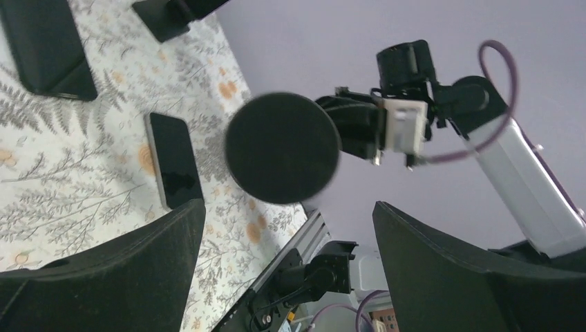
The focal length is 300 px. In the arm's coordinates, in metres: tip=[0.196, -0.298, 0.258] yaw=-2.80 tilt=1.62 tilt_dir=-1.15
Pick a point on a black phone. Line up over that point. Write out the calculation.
Black phone: pixel (37, 20)
Going straight down, the gripper lands at: (38, 306)
Gap right in the image ~ -0.157 m
Gap up in the image ~ 0.253 m
Image right, in the arm's axes = (cos(yaw), sin(yaw)) = (cos(-2.80), sin(-2.80)) = (-0.942, -0.335)
Image up, in the arm's axes = (-sin(yaw), cos(yaw)) = (0.335, -0.942)
Move = gap right * image right + gap up * image up = -0.157 * (-0.942, -0.335) + 0.253 * (0.335, -0.942) = (0.233, -0.186) m
New position = tip + move = (0.196, -0.298) + (0.233, -0.186) = (0.429, -0.484) m
Distance to move = sqrt(0.233**2 + (-0.186)**2) = 0.298 m
Already lined up (within 0.02 m)? 0.298 >= 0.02, so no
